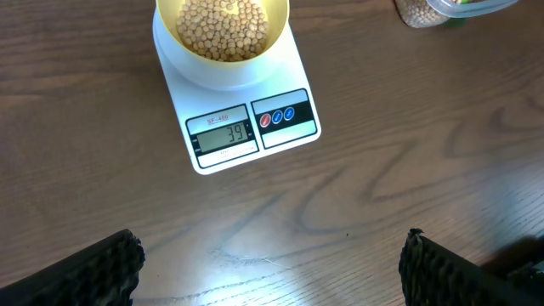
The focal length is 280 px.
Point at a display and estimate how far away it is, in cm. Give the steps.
Position in the image: (231, 134)
Edges: (199, 143), (245, 130)
Apparent size = sqrt((245 - 199)^2 + (143 - 130)^2) = 48 px
Actual size: about 5.1 cm
Depth = focal length * actual size / apparent size = 280 * 5.1 / 48 = 29.8 cm
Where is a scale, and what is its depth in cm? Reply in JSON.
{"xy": [244, 123], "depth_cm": 30.6}
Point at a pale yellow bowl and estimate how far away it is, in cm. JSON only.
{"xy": [276, 17], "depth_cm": 28.1}
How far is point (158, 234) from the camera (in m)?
0.295
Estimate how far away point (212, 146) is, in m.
0.298
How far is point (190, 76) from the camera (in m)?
0.274
